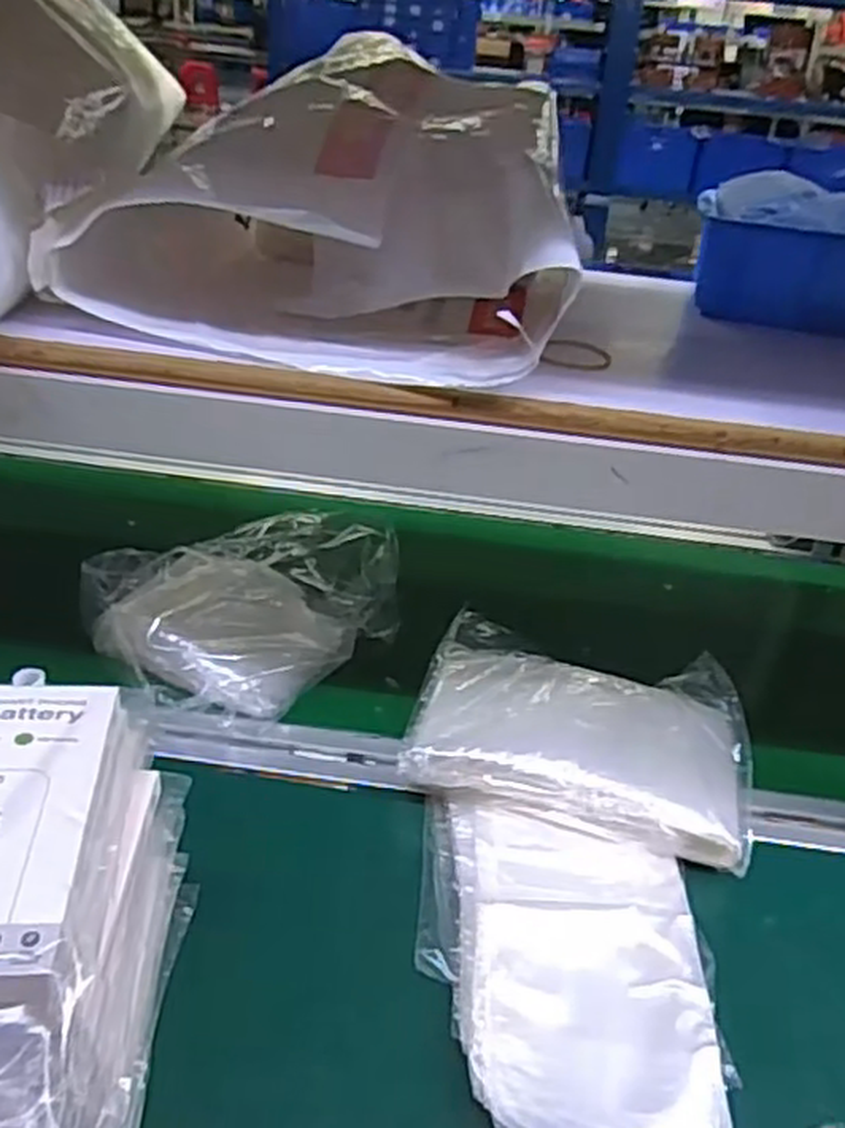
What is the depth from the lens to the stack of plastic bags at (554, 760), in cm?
55.2
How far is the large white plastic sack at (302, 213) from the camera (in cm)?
50.9
